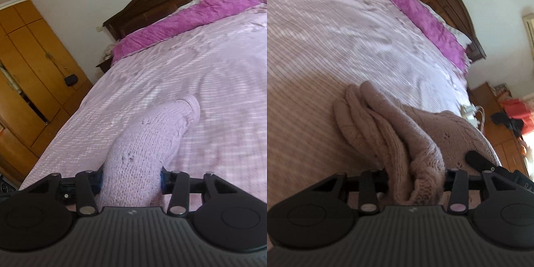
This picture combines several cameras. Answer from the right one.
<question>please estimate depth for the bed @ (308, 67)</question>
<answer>0.179 m.</answer>
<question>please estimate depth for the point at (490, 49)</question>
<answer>1.755 m.</answer>
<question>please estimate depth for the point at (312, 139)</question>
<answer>0.154 m.</answer>
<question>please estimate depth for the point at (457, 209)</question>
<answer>0.059 m.</answer>
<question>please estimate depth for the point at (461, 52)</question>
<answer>1.644 m.</answer>
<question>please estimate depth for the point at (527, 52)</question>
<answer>1.595 m.</answer>
